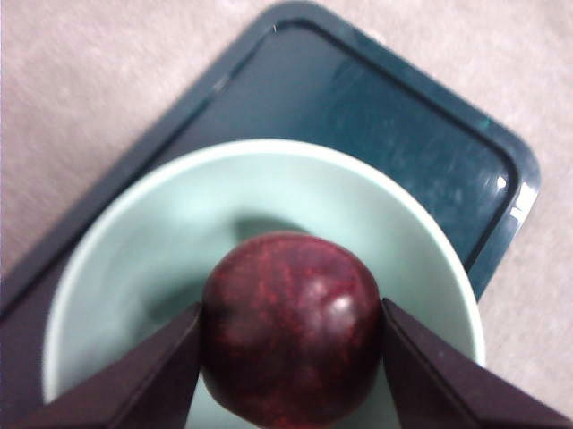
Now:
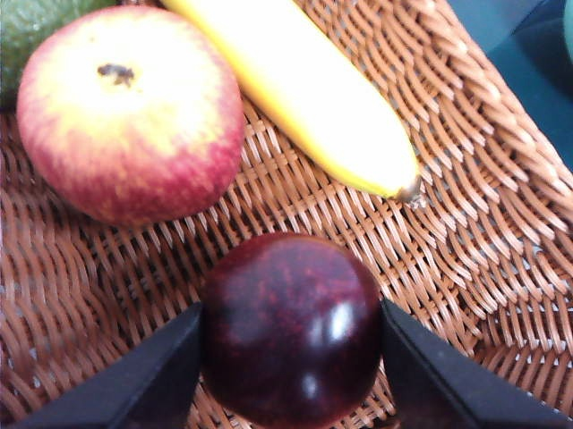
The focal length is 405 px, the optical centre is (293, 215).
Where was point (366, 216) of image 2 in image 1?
out of view
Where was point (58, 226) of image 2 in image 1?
out of view
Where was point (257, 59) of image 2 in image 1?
out of view
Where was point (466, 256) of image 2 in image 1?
out of view
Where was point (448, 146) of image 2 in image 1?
out of view
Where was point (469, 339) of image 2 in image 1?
out of view
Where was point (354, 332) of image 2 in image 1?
moved
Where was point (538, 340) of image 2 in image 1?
out of view
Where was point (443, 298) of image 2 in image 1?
out of view
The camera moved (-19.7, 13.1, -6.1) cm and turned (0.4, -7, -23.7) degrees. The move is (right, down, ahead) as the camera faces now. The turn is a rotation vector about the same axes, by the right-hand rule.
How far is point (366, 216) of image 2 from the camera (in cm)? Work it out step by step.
Match in image 1: out of view, so can't triangulate
Depth ≈ 18.5 cm
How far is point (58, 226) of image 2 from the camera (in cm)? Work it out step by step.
Match in image 1: out of view, so can't triangulate
Depth ≈ 15.9 cm
